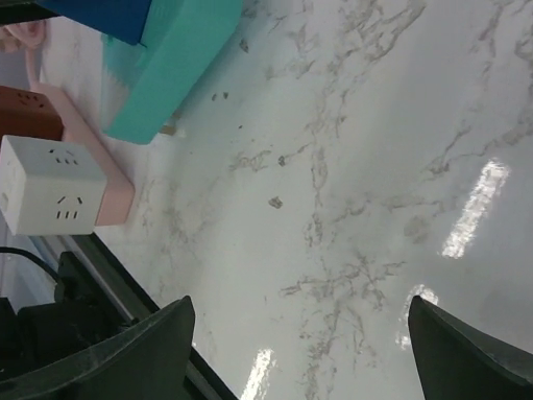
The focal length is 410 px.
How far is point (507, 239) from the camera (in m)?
0.17
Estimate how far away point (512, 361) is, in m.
0.09
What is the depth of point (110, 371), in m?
0.09
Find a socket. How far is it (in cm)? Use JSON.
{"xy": [51, 183], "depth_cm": 30.0}
